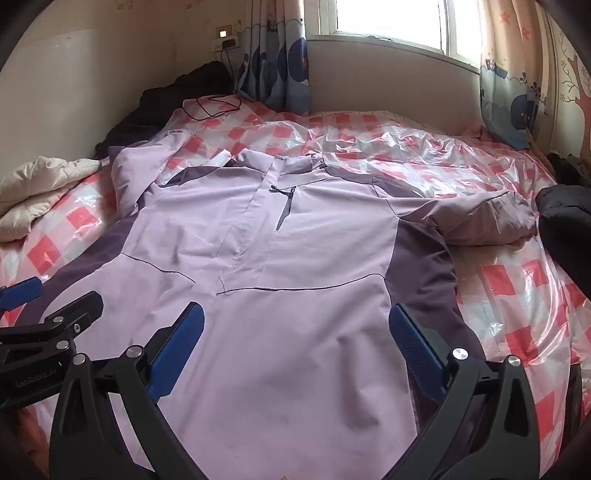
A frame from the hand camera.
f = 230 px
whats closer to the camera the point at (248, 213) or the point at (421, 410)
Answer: point at (421, 410)
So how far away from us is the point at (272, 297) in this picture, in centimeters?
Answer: 21.5
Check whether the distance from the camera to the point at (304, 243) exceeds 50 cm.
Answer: No.
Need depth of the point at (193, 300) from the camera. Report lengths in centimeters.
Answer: 20.7
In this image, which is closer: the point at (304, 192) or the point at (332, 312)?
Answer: point at (332, 312)
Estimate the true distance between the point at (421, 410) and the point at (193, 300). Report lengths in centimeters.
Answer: 22.8
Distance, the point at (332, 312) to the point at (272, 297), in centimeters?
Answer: 6.0
